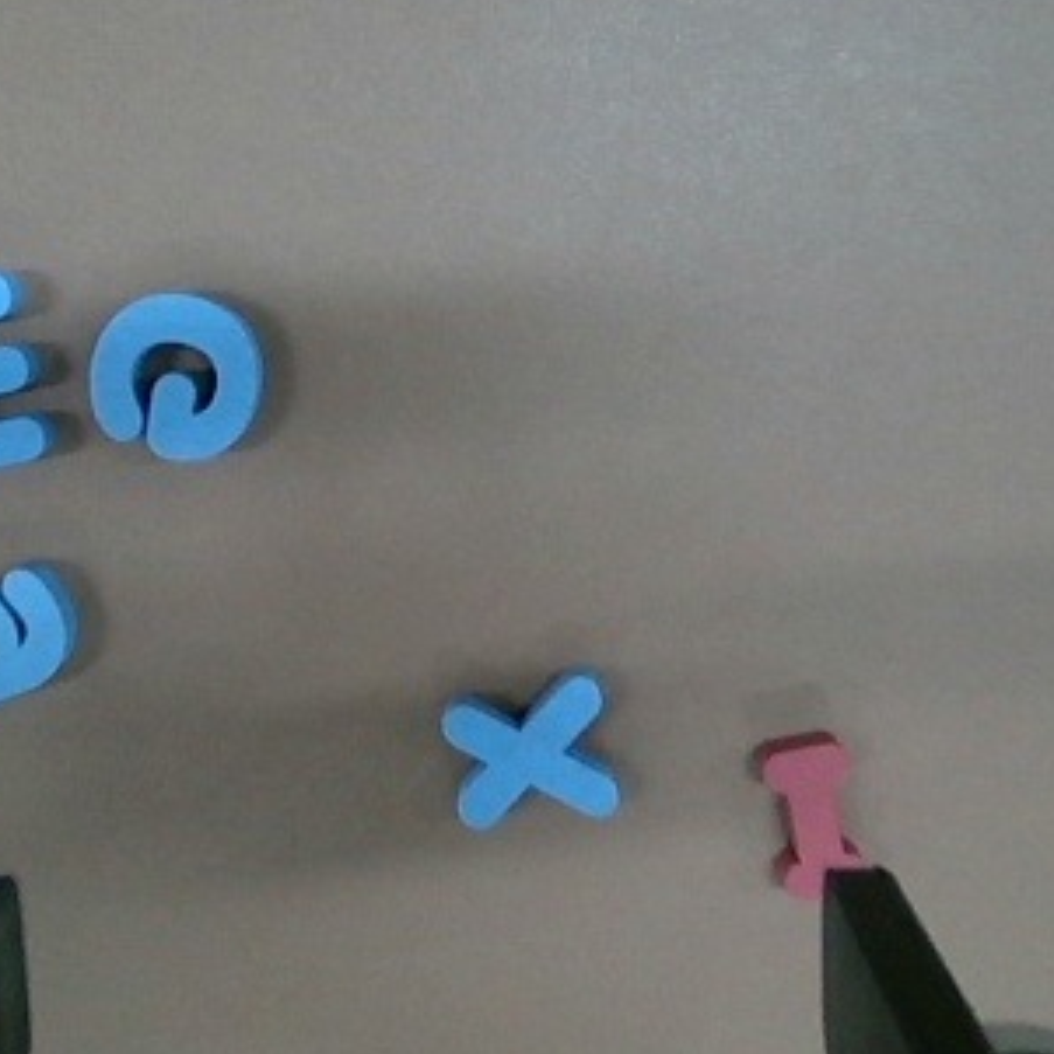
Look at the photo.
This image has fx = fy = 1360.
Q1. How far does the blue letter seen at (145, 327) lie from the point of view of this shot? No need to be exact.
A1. about 10in

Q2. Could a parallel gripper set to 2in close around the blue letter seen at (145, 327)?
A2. yes

